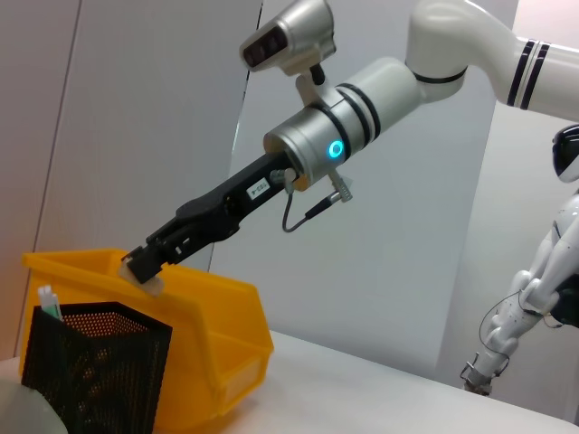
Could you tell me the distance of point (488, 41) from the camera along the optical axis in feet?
1.518

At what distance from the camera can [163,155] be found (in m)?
0.761

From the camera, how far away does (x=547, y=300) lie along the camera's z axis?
1.814 m

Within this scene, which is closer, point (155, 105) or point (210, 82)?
point (155, 105)

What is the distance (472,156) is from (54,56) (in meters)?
0.608

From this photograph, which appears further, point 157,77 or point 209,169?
point 209,169

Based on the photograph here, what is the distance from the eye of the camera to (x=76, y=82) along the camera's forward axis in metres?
0.582

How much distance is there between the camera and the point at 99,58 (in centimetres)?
60.6

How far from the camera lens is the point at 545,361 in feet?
8.155

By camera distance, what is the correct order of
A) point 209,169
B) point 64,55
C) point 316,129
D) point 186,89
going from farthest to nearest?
point 209,169 > point 186,89 > point 64,55 > point 316,129

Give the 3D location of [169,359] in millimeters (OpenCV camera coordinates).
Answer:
(-98, 121, 478)

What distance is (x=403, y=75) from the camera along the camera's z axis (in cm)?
49.6

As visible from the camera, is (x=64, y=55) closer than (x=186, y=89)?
Yes

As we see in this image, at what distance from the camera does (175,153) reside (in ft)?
2.587

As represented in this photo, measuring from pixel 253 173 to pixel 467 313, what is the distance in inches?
90.68

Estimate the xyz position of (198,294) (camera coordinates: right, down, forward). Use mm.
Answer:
(-93, 82, 604)

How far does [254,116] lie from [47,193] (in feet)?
1.451

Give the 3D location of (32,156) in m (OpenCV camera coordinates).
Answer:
(-0.247, -0.062, 0.548)

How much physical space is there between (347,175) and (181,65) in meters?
0.317

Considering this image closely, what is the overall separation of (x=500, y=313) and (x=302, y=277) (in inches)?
51.81

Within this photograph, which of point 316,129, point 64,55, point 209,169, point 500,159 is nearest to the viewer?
point 316,129

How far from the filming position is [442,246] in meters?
0.866

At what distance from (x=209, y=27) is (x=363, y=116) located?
1.369 feet
